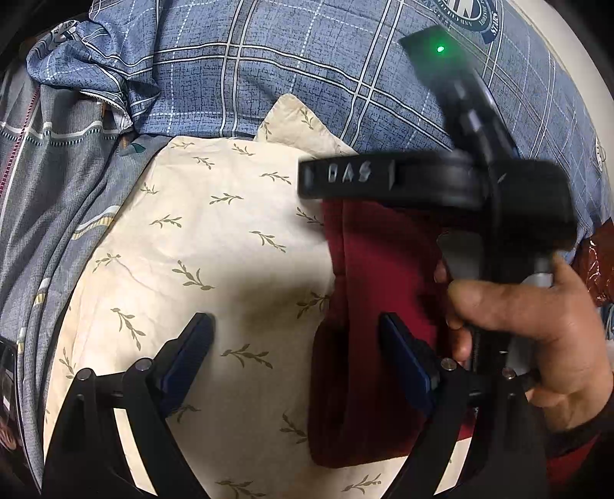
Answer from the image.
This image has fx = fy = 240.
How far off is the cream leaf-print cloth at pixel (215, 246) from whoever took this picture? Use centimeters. I'd estimate 13.7 centimeters.
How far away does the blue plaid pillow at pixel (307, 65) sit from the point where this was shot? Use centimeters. The camera is 18.9 centimeters from the blue plaid pillow at pixel (307, 65).
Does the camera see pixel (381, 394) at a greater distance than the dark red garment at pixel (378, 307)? No
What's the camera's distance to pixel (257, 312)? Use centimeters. Close to 12.3 centimeters.
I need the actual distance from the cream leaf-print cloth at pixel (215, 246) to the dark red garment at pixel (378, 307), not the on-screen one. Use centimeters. I'd say 10.1 centimeters.
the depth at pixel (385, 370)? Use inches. Pixel (385, 370) sits about 3.9 inches away.
